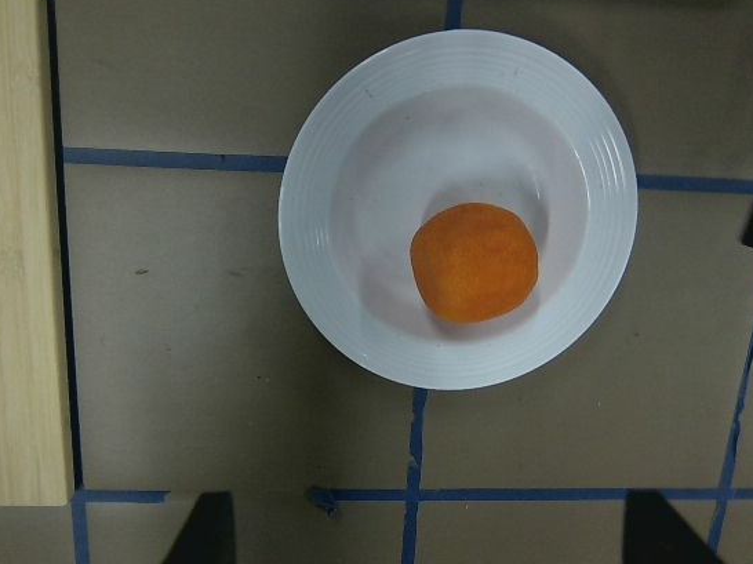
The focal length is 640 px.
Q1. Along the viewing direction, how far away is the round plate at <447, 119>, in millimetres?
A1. 397 millimetres

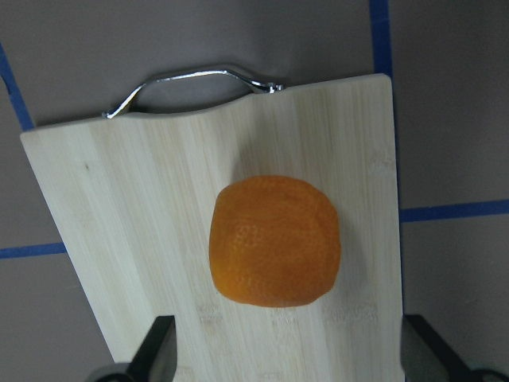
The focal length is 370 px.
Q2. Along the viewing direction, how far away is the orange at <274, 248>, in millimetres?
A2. 173 millimetres

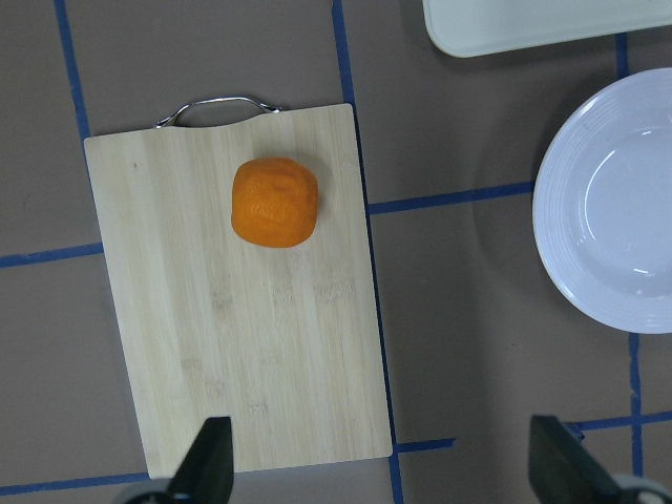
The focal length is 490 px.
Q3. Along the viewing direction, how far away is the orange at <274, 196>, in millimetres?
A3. 364 millimetres

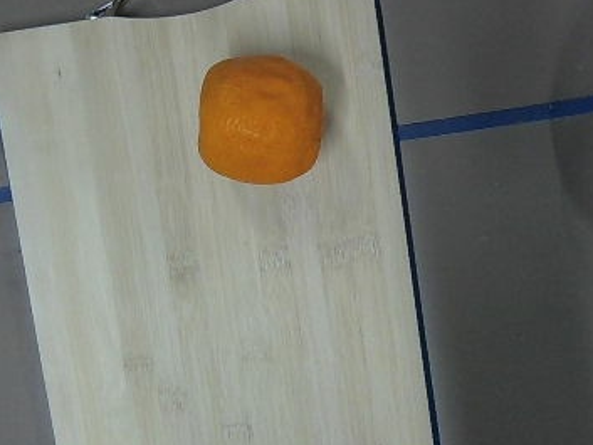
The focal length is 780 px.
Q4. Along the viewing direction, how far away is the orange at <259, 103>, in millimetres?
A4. 408 millimetres

